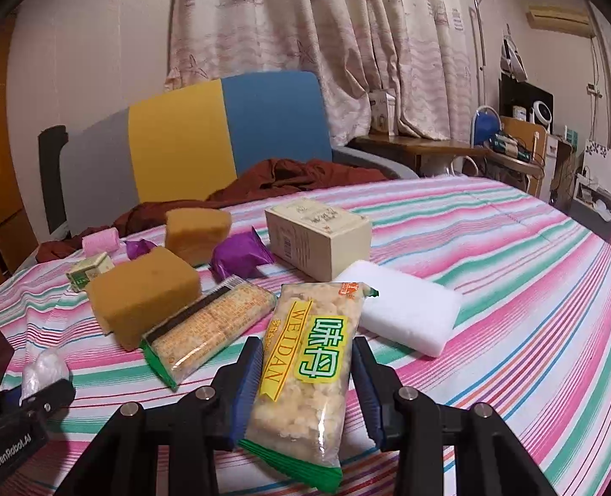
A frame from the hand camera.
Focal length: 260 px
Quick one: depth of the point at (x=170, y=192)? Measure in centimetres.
84.6 centimetres

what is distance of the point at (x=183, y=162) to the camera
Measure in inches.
32.8 inches

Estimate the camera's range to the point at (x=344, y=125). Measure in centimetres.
113.0 centimetres

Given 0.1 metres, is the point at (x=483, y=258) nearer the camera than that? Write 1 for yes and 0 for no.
0

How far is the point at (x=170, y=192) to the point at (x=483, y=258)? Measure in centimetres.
93.9 centimetres

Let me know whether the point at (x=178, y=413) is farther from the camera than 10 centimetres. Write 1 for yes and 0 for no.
0

